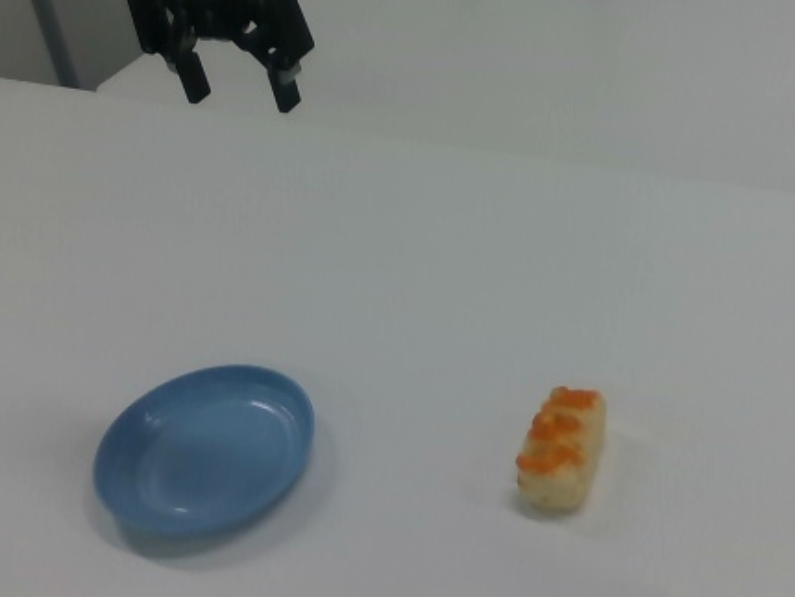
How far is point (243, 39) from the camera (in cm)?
82.6
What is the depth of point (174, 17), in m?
0.84
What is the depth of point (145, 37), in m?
0.88
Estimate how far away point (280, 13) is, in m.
0.81
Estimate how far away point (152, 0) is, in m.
0.87
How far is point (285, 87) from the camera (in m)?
0.85
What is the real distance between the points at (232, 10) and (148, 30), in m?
0.09
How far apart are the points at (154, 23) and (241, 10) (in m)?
0.10
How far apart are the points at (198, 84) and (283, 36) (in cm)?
12.7
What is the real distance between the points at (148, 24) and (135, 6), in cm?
1.7
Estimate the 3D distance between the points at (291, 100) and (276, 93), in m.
0.01
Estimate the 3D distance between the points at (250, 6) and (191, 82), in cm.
10.0
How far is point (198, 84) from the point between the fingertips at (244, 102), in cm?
4.5
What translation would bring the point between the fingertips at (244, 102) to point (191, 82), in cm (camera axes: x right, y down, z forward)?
-4.4, -1.7, 0.7
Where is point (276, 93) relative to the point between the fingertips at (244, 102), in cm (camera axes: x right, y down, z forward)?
3.1, -0.4, -4.0
